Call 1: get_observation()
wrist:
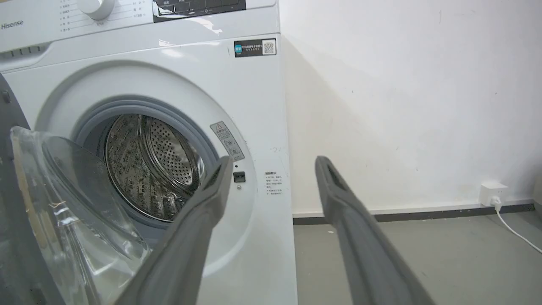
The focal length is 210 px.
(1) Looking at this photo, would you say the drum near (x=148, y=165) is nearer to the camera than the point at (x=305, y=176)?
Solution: yes
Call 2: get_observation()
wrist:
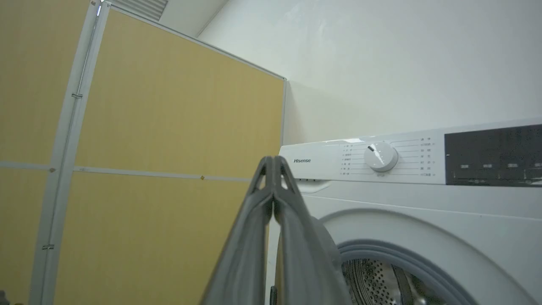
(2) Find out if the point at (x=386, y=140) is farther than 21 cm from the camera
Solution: yes
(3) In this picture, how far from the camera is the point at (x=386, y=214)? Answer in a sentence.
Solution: The point at (x=386, y=214) appears at a camera distance of 38.2 cm.
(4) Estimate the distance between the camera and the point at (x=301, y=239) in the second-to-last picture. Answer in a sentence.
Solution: The distance from the camera to the point at (x=301, y=239) in the second-to-last picture is 90.0 cm.
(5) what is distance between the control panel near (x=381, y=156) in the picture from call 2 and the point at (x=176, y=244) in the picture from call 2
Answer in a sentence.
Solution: The segment joining the control panel near (x=381, y=156) in the picture from call 2 and the point at (x=176, y=244) in the picture from call 2 has a length of 90.7 cm.
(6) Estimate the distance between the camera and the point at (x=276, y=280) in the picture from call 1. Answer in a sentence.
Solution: The point at (x=276, y=280) in the picture from call 1 is at a depth of 45.4 cm.
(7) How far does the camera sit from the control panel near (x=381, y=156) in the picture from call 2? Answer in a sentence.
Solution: The photo places the control panel near (x=381, y=156) in the picture from call 2 at a depth of 40.2 cm.
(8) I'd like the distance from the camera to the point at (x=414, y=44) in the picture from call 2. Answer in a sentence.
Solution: The z-distance from the camera to the point at (x=414, y=44) in the picture from call 2 is 75.4 cm.
